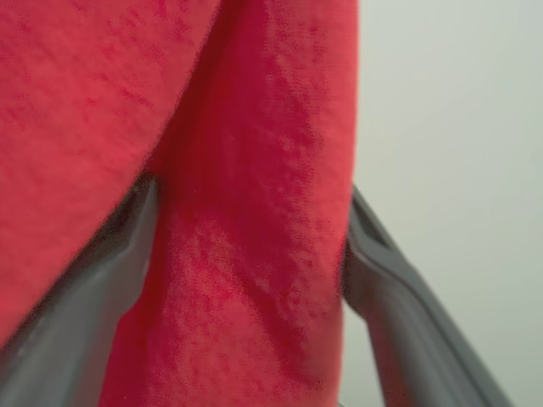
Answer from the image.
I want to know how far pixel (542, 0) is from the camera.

17.9 in

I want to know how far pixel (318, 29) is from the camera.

3.1 in

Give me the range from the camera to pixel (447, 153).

21.4 in

